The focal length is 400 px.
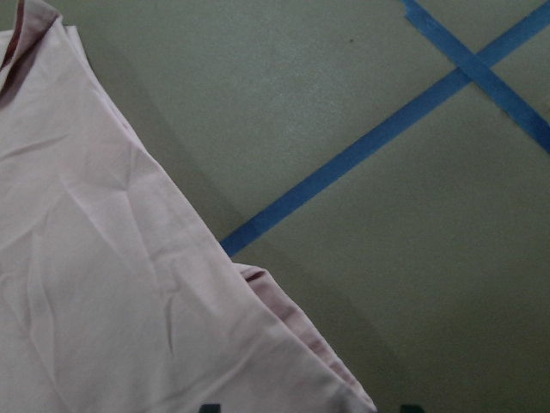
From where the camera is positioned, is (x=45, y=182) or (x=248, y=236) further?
(x=45, y=182)

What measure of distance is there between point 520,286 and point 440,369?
0.048 metres

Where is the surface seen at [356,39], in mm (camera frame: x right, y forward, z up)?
(43, 212, 89)

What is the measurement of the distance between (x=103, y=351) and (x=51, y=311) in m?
0.038

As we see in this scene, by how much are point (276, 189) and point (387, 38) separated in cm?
9.9

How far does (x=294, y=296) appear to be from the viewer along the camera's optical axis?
0.184 m

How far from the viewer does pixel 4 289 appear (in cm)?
21.8

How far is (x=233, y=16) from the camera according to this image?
23.4cm

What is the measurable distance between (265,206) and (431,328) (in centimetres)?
9.3

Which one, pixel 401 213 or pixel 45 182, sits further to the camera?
pixel 45 182

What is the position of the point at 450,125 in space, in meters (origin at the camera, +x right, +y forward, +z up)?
(0.083, 0.189, 0.038)

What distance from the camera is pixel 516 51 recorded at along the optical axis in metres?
0.191

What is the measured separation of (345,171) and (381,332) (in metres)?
0.076

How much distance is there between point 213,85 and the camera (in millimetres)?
224

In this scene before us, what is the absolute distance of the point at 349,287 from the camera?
0.591 feet

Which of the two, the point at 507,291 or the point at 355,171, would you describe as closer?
the point at 507,291

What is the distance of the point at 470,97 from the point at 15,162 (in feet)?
0.836

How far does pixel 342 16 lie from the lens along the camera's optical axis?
8.56 inches

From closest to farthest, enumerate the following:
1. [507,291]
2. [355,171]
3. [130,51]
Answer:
1. [507,291]
2. [355,171]
3. [130,51]

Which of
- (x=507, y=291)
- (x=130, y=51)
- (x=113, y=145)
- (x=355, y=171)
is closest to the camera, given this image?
(x=507, y=291)

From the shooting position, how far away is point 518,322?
162 millimetres

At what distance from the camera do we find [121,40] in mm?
248

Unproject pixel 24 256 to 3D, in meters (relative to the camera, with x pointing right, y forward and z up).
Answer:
(-0.139, 0.219, -0.028)
